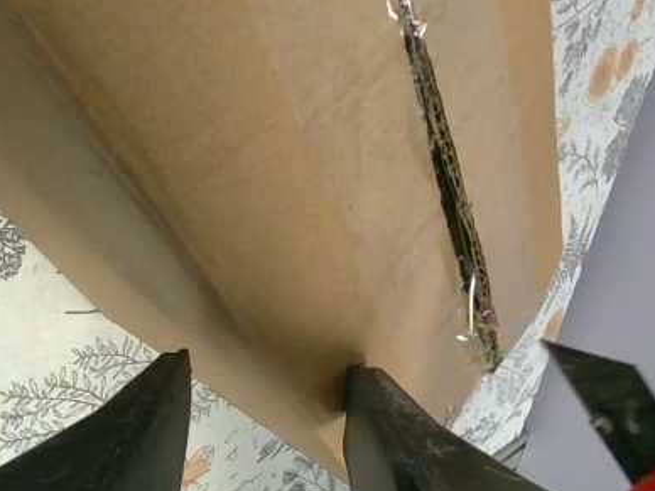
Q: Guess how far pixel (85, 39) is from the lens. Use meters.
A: 0.073 m
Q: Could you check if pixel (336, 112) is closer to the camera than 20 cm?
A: yes
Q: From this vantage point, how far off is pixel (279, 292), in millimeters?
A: 110 mm
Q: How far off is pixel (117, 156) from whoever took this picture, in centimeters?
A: 8.4 cm
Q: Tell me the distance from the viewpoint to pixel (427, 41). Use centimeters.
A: 11.2 cm
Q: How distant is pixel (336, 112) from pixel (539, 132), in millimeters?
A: 68 mm
